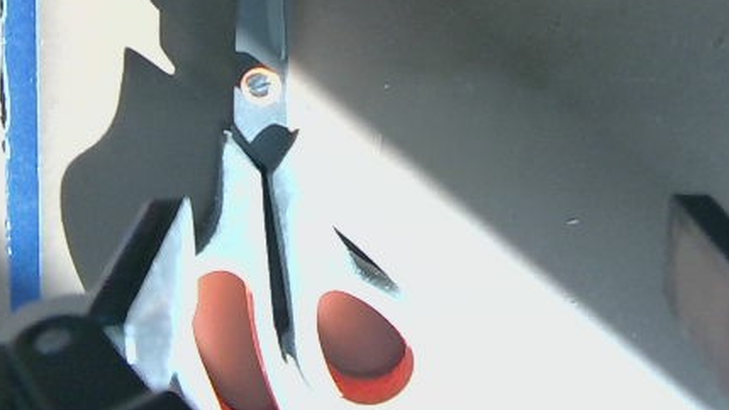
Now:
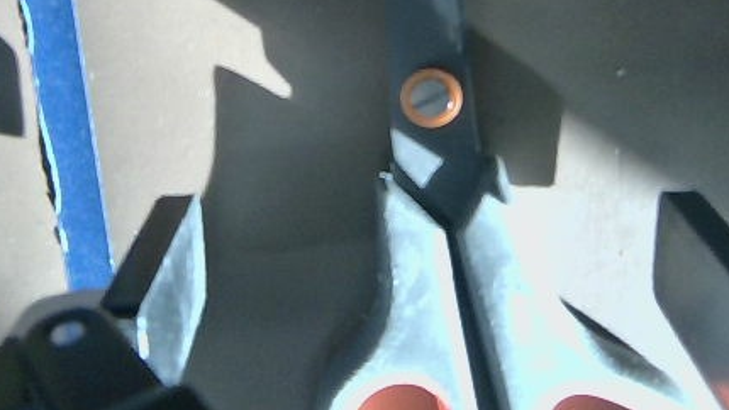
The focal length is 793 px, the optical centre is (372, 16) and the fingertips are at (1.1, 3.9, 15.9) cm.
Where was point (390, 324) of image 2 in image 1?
[219, 229]
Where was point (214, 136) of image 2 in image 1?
[120, 93]
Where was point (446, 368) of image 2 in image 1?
[252, 263]
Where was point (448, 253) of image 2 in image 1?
[261, 186]
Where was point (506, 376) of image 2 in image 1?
[289, 272]
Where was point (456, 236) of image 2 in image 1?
[267, 176]
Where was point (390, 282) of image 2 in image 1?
[222, 201]
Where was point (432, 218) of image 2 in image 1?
[253, 163]
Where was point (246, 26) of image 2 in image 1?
[150, 24]
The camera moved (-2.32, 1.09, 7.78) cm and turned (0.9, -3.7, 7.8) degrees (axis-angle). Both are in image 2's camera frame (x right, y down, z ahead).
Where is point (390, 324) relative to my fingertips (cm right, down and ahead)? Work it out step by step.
Same point in image 1: (219, 229)
Lens distortion: small
Corrected for the turn = (219, 229) rotated by (-0.9, 3.7, -7.8) degrees = (302, 256)
Disparity in x = 302 - 390 = -88 px
Pixels from centre = 302 - 372 = -70 px
Depth = (focal length * move right - pixels from centre * move ahead) / disparity = (793 * (-2.32) - (-70) * 7.78) / (-88) = (-1839.76 - (-544.6)) / (-88) = -1295.16 / (-88) = 14.7 cm
Right of the camera = (x - centre x) * depth / focal length = (390 - 372) * 14.7 / 793 = 0.3 cm
Down from the camera = (y - centre y) * depth / focal length = (324 - 16) * 14.7 / 793 = 5.7 cm
From the fingertips = (right, down, depth) - fingertips = (0.3, 5.7, 14.7) - (1.1, 3.9, 15.9) = (-0.8, 1.8, -1.2) cm
Would the fingertips close on that exact spot? maybe
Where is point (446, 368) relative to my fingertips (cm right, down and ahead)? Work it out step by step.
Same point in image 1: (252, 263)
Lens distortion: small
Corrected for the turn = (252, 263) rotated by (-0.9, 3.7, -7.8) degrees = (339, 286)
Disparity in x = 339 - 446 = -107 px
Pixels from centre = 339 - 372 = -33 px
Depth = (focal length * move right - pixels from centre * move ahead) / disparity = (793 * (-2.32) - (-33) * 7.78) / (-107) = (-1839.76 - (-256.74)) / (-107) = -1583.02 / (-107) = 14.8 cm
Right of the camera = (x - centre x) * depth / focal length = (446 - 372) * 14.8 / 793 = 1.4 cm
Down from the camera = (y - centre y) * depth / focal length = (368 - 16) * 14.8 / 793 = 6.6 cm
From the fingertips = (right, down, depth) - fingertips = (1.4, 6.6, 14.8) - (1.1, 3.9, 15.9) = (0.3, 2.7, -1.1) cm
Would the fingertips close on that exact spot? no
